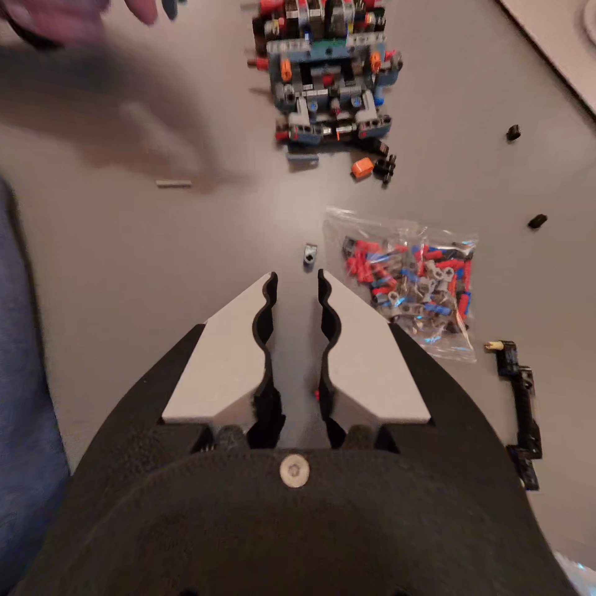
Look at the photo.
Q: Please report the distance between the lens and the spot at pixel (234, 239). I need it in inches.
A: 6.9 in
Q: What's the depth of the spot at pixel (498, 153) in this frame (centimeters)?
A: 20.0 cm
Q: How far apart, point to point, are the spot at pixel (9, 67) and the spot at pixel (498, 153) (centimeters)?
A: 38.8 cm
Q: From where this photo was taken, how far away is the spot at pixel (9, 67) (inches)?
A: 7.6 in
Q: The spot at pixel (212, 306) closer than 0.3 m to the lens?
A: yes
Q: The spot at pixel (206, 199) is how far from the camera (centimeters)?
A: 18.1 cm
